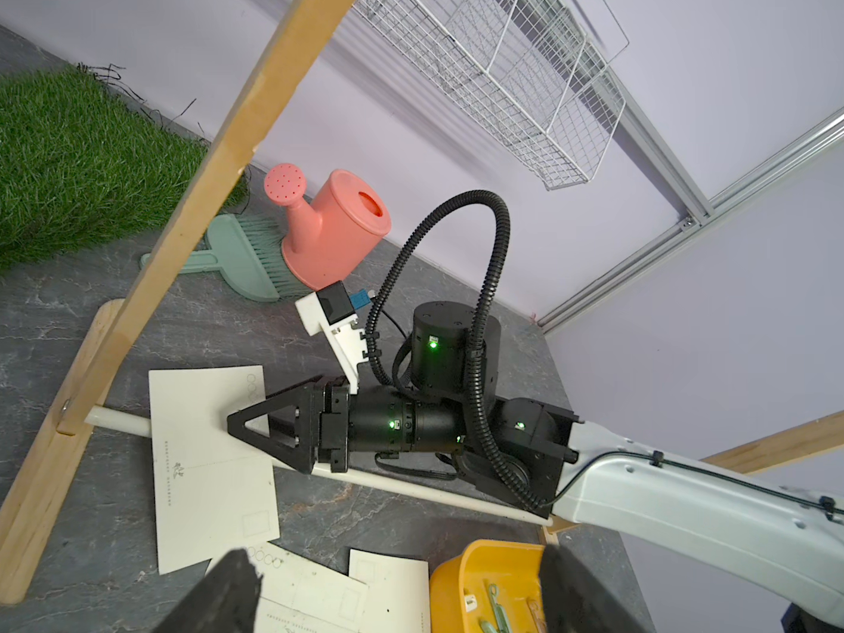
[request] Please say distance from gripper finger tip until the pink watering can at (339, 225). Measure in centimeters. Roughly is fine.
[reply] From the end effector fingertips to the pink watering can at (339, 225) it is 43 cm.
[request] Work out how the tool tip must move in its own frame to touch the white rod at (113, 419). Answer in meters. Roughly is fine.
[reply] Measured from the fingertips in gripper coordinates, the white rod at (113, 419) lies 0.21 m left, 0.10 m down and 0.18 m forward.
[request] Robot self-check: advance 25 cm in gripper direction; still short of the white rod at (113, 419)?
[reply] No.
